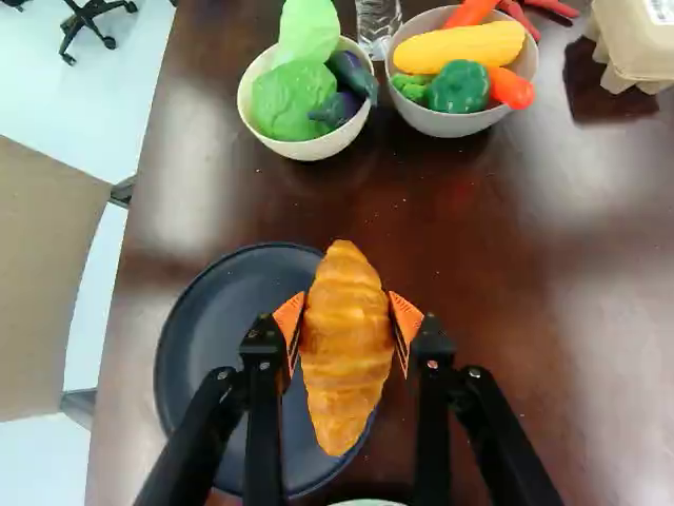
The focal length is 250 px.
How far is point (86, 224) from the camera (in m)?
0.521
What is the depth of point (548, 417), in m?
0.234
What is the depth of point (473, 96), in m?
0.256
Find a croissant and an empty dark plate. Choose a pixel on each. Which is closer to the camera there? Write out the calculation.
Croissant: at (347, 364), depth ≈ 15.4 cm
Empty dark plate: at (217, 306), depth ≈ 30.3 cm
Depths: 15.4 < 30.3
Closer: croissant
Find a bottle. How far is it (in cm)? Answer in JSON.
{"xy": [376, 22], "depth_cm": 36.3}
